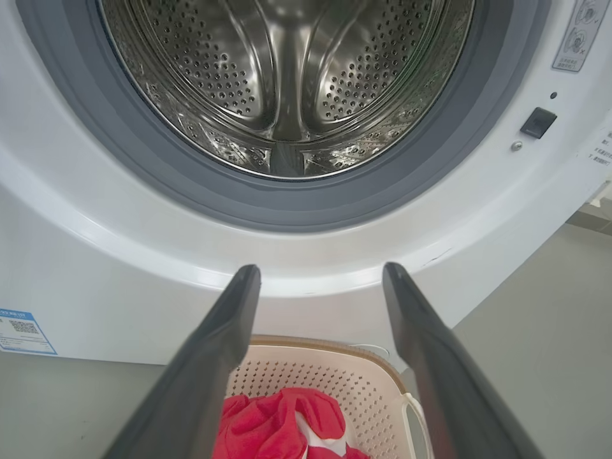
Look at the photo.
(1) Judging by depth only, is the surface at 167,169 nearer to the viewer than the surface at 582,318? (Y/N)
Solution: Y
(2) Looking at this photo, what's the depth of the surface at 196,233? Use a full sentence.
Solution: The estimated depth of the surface at 196,233 from the camera is 29.0 cm.
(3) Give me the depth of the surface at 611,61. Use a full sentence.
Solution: The distance between the lens and the surface at 611,61 is 19.3 cm.
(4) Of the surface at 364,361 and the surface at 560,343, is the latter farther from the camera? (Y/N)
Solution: Y
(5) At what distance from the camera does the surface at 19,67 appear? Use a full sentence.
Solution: The distance between the lens and the surface at 19,67 is 18.5 cm.
